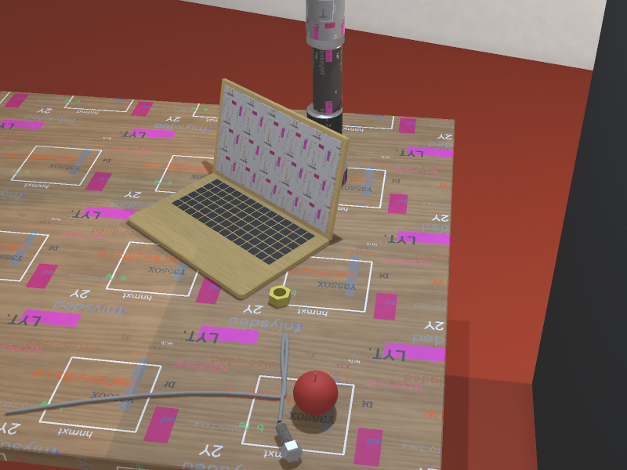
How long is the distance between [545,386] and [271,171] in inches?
36.56

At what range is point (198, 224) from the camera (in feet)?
5.342

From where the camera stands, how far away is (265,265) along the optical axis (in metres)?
1.532

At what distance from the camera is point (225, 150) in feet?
5.645

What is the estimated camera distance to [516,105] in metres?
3.594

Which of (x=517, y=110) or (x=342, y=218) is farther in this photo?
(x=517, y=110)

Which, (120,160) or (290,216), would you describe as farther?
(120,160)

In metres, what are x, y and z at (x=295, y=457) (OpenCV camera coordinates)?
(-0.025, 0.297, 1.211)

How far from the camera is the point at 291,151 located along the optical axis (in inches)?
62.86

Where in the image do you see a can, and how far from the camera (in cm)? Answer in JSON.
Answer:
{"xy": [327, 80], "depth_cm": 160.2}

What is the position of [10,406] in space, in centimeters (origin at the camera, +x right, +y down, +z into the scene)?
(-43.4, 24.6, 130.0)

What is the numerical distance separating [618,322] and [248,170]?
70.4cm

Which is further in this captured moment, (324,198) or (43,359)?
(324,198)

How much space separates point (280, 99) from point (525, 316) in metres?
1.495

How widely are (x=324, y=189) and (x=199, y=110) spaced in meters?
0.538

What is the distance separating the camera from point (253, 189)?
5.552ft

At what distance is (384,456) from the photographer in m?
1.222

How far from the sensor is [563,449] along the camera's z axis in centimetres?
183.2
